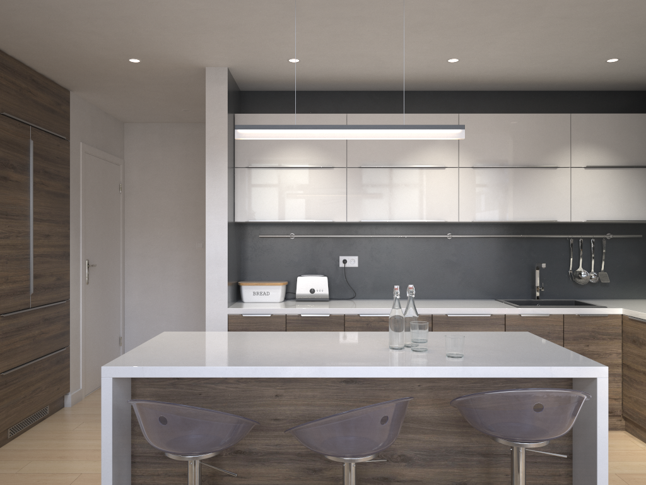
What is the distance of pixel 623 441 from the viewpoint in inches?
144

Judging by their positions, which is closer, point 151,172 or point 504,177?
point 504,177

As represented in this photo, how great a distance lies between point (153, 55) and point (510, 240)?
2951 millimetres

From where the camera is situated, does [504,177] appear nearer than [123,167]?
Yes

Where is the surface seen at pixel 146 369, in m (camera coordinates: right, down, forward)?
(-0.64, 0.46, 2.03)

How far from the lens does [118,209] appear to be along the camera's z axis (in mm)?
5465

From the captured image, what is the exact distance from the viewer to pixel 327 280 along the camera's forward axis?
425 cm

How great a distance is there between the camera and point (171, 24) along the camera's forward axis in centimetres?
309

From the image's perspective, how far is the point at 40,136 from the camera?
396cm

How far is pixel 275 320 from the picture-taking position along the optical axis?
3.83m

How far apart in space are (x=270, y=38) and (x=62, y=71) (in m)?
1.65

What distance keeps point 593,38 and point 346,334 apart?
229cm

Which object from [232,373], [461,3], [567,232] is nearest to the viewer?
[232,373]

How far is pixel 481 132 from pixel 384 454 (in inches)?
105

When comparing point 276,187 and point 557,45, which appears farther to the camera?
point 276,187

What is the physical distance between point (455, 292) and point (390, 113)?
1.51 metres

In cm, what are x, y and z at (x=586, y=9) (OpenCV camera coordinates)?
(136, -120, 288)

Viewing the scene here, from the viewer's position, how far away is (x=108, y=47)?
3.44 meters

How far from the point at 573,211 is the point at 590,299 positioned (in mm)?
797

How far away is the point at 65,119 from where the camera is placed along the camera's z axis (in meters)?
4.36

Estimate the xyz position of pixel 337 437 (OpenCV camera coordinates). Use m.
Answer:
(0.05, 0.63, 1.80)

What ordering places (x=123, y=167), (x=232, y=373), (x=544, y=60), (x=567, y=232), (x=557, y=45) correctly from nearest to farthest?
1. (x=232, y=373)
2. (x=557, y=45)
3. (x=544, y=60)
4. (x=567, y=232)
5. (x=123, y=167)

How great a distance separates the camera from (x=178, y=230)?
563 cm
